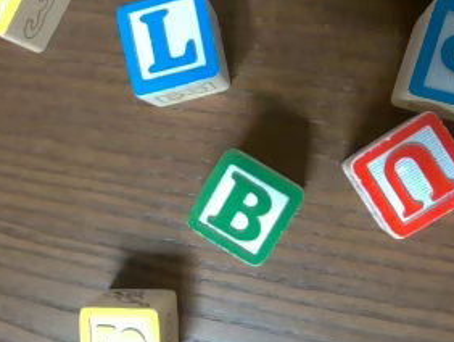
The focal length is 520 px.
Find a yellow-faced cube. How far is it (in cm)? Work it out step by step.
Position in the image: (127, 321)
Edge pixels: (81, 338), (177, 338)
Size in the image = 177 - 81 = 96 px
Physical size: about 3.7 cm
Depth = focal length * physical size / size in the image = 520 * 3.7 / 96 = 20.0 cm
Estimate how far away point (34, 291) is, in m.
0.226
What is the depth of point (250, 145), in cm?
20.0
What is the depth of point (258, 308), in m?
0.208
